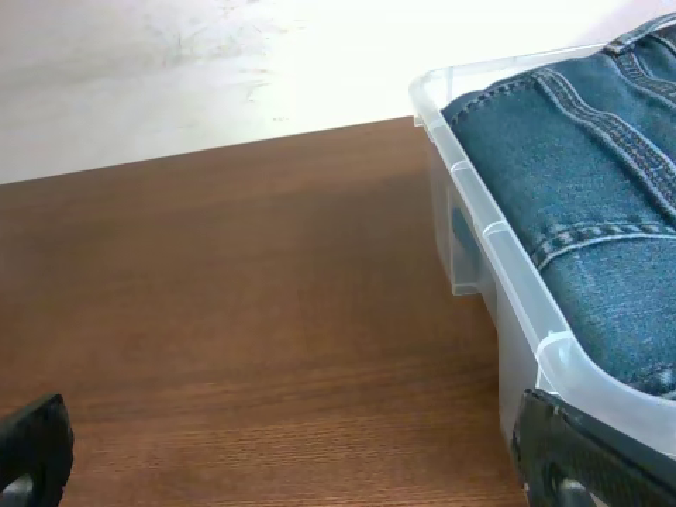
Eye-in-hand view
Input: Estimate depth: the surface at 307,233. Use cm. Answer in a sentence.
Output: The distance between the lens and the surface at 307,233 is 42.8 centimetres.
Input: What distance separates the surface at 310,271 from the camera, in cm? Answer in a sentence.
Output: The estimated depth of the surface at 310,271 from the camera is 38.3 centimetres.
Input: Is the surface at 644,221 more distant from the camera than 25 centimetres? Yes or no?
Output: No
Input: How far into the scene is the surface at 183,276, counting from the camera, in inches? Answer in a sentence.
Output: The surface at 183,276 lies at roughly 15.7 inches from the camera.
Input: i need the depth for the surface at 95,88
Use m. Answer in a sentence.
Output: The estimated depth of the surface at 95,88 from the camera is 0.555 metres.
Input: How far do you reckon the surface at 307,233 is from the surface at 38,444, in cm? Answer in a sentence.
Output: The straight-line distance between the surface at 307,233 and the surface at 38,444 is 35.4 centimetres.
